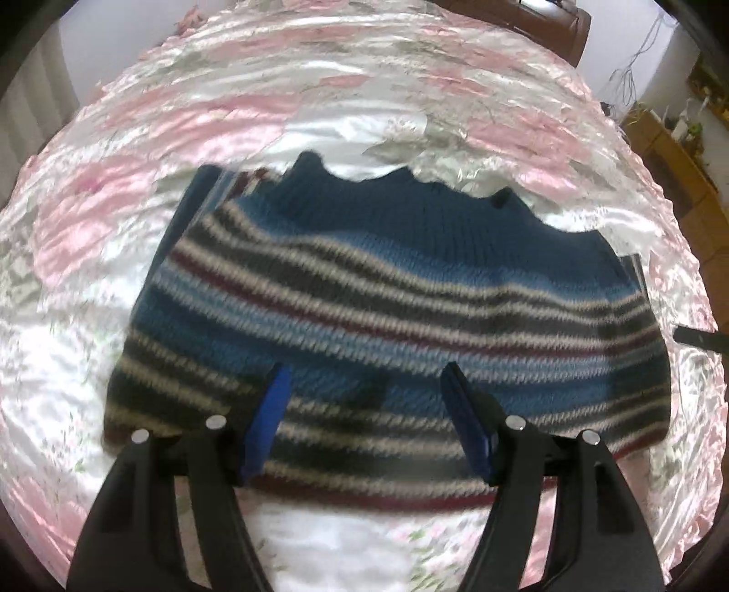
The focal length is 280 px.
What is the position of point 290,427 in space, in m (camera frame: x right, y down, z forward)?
(-0.042, 0.071, 0.140)

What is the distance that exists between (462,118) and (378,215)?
0.293 meters

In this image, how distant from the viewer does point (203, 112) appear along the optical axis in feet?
0.874

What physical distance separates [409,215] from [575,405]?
21.2 centimetres

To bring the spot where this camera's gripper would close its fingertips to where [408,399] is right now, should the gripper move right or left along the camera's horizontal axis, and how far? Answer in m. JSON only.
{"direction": "right", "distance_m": 0.025}

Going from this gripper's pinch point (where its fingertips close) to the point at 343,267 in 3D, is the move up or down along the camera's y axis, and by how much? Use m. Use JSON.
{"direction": "up", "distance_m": 0.056}

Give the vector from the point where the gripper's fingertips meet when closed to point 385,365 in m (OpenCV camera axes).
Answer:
(0.012, 0.004, 0.032)

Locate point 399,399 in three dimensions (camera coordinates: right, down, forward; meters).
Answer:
(0.020, 0.059, 0.157)

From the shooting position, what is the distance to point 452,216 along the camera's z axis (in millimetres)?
239

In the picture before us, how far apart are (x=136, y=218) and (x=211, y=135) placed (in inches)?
5.18

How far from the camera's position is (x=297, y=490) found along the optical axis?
12.6 cm

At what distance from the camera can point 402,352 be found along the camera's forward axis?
167 mm

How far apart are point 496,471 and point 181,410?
0.516ft

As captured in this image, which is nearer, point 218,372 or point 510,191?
point 218,372

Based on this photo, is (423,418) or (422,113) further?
(422,113)

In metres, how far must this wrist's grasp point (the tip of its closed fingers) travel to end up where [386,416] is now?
0.041

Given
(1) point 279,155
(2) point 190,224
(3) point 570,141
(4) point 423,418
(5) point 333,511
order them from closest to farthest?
1. (5) point 333,511
2. (4) point 423,418
3. (2) point 190,224
4. (1) point 279,155
5. (3) point 570,141

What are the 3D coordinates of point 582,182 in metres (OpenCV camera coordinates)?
(0.374, -0.202, 0.344)

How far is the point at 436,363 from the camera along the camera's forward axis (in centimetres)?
16.8

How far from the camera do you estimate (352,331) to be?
0.168 m

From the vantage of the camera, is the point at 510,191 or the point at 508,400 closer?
the point at 508,400

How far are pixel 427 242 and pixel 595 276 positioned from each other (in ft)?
0.700

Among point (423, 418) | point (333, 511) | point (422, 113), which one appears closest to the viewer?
point (333, 511)

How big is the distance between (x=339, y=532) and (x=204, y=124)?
42.0 cm

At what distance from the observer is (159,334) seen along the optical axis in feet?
0.446

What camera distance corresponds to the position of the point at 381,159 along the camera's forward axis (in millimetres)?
274

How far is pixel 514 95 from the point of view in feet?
1.525
